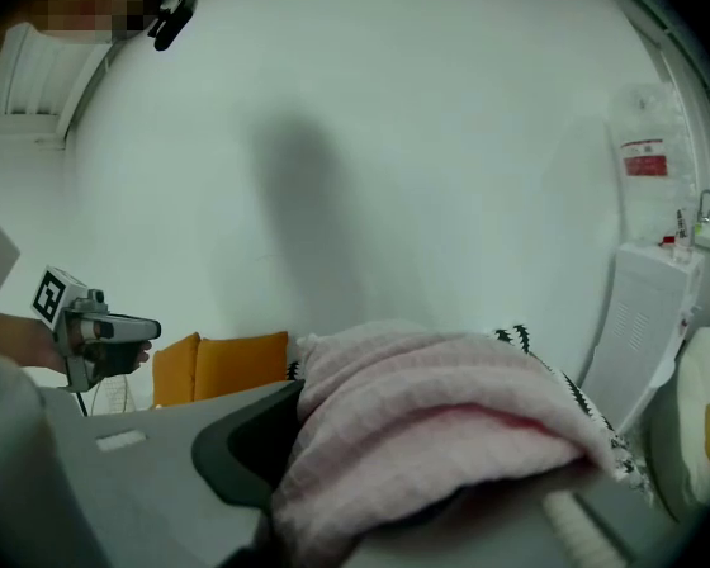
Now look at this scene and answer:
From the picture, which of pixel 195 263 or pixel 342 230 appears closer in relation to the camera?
pixel 342 230

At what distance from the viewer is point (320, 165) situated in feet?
1.458

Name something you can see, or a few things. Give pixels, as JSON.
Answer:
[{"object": "cloth", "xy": [441, 407]}]

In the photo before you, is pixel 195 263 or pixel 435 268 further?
pixel 195 263

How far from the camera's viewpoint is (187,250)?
0.553 metres

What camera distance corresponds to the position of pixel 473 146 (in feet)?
1.272

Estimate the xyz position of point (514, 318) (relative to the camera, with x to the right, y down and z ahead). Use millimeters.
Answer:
(492, 101, 500)

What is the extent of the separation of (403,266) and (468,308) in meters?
0.228

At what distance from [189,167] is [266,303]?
0.548 m

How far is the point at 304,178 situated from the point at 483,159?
459mm

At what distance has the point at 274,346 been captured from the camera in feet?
1.784

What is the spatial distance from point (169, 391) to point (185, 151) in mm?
982

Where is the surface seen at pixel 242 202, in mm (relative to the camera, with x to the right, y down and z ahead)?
(-326, -246, 488)

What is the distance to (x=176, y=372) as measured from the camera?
567mm

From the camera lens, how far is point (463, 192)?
0.427m

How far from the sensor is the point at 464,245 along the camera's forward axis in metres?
0.465

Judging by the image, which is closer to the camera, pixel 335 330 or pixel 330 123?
pixel 330 123

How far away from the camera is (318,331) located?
0.586 m
